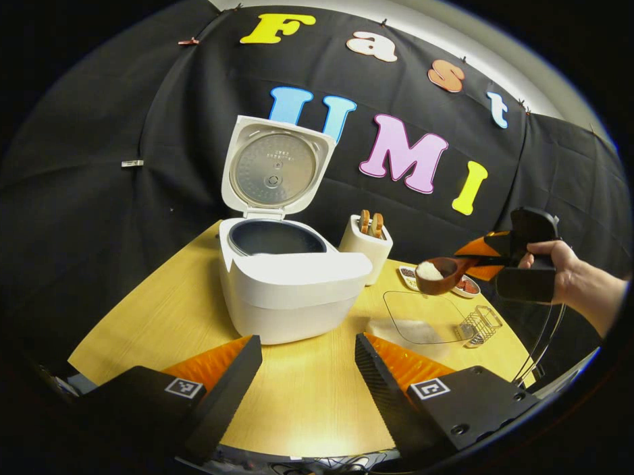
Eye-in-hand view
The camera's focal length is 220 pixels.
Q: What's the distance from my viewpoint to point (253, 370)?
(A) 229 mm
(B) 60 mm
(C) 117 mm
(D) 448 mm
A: C
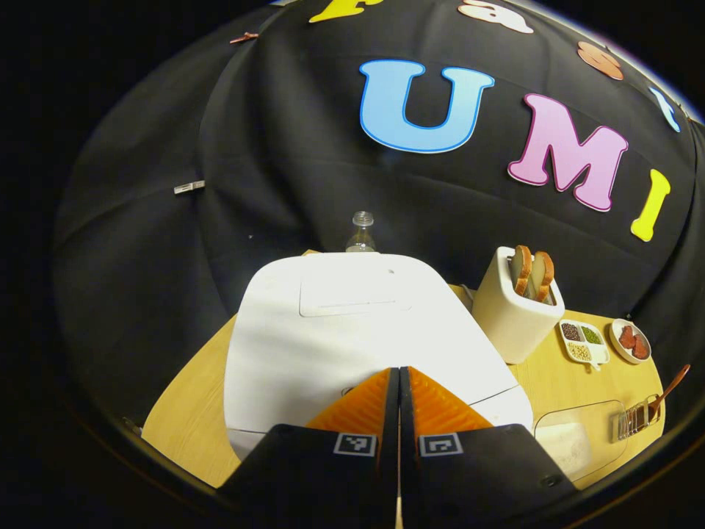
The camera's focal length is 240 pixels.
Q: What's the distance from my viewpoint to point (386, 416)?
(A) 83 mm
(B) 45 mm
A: A
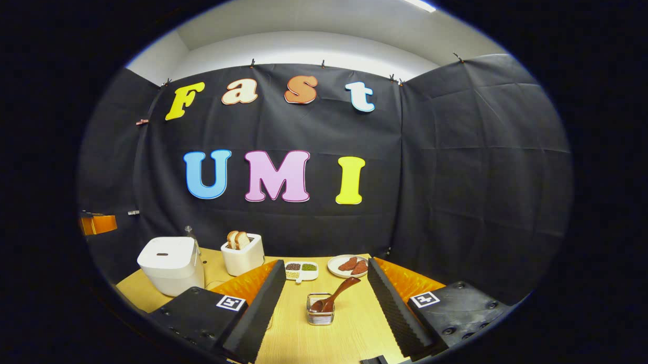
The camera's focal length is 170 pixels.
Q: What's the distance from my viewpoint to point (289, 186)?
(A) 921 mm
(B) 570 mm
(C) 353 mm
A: A
